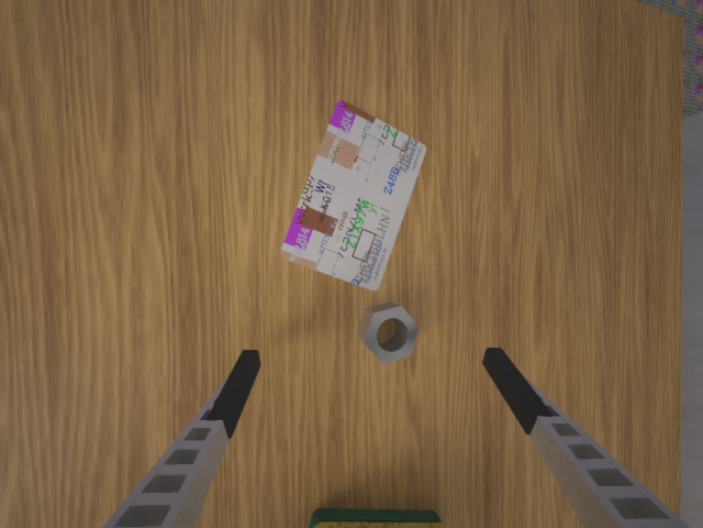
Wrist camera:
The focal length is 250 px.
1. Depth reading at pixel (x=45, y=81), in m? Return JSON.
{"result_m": 0.099}
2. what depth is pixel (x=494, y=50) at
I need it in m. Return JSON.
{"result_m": 0.152}
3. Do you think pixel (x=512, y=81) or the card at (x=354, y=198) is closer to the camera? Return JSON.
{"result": "card at (x=354, y=198)"}
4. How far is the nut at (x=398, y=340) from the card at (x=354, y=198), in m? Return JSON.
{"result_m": 0.077}
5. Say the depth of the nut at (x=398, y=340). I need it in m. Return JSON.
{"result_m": 0.131}
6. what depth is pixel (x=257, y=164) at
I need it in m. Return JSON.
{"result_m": 0.119}
